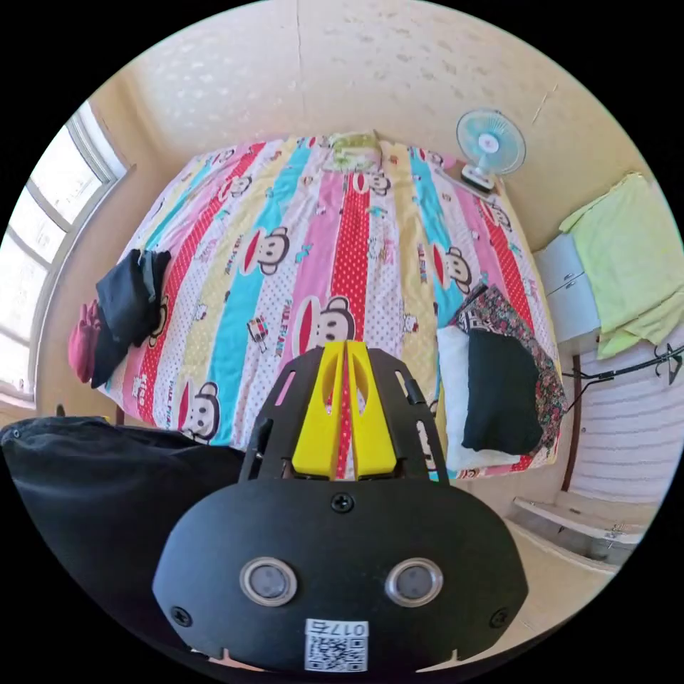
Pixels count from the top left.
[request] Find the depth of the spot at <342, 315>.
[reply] Approximately 21.6 inches.
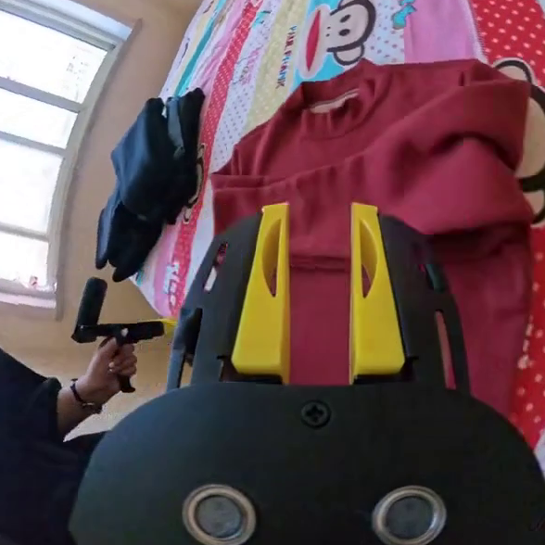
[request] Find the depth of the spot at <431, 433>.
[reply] Approximately 1.8 inches.
